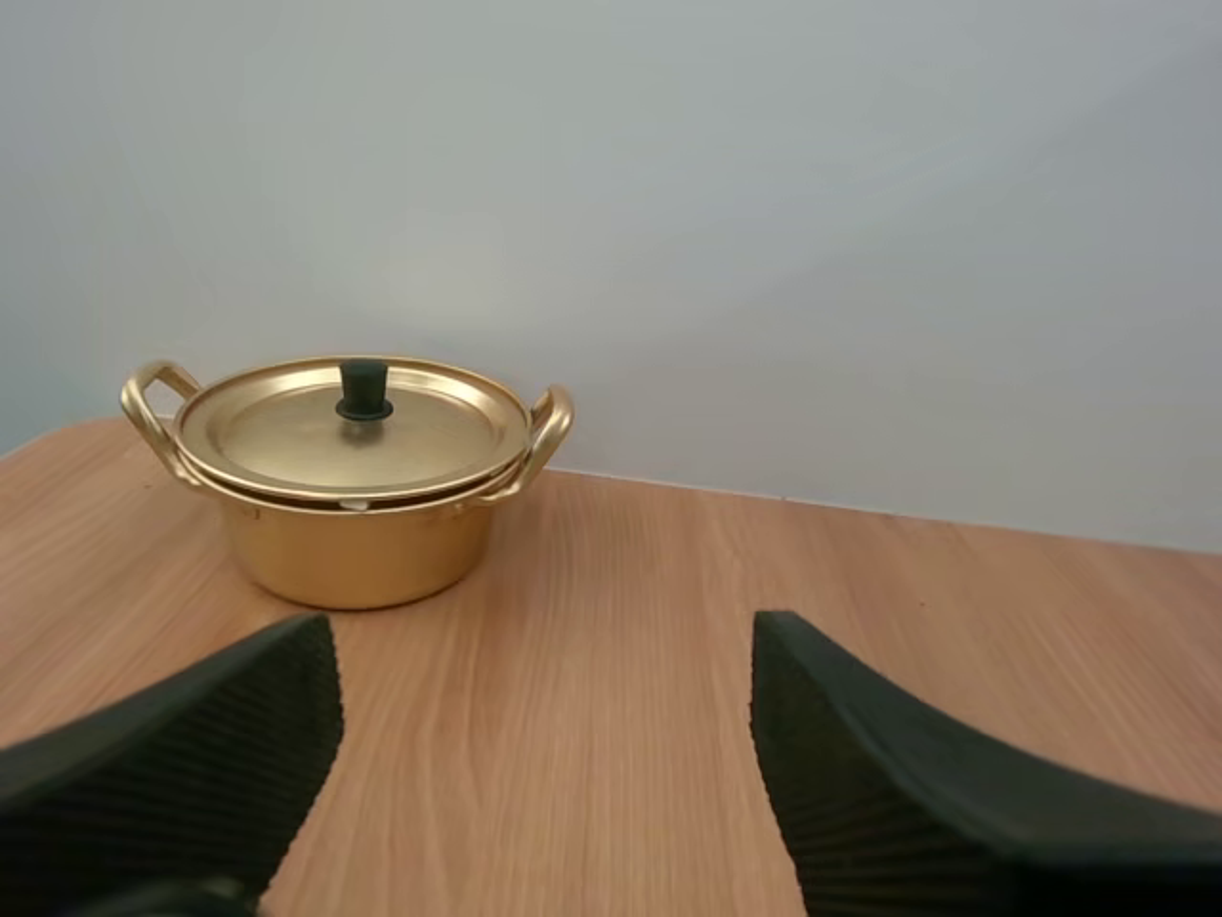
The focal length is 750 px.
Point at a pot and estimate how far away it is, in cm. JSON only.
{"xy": [354, 547], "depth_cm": 33.7}
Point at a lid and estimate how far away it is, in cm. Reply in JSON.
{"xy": [289, 436], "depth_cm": 35.7}
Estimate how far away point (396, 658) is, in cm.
33.3
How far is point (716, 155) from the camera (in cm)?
41.9
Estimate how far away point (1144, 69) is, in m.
0.392
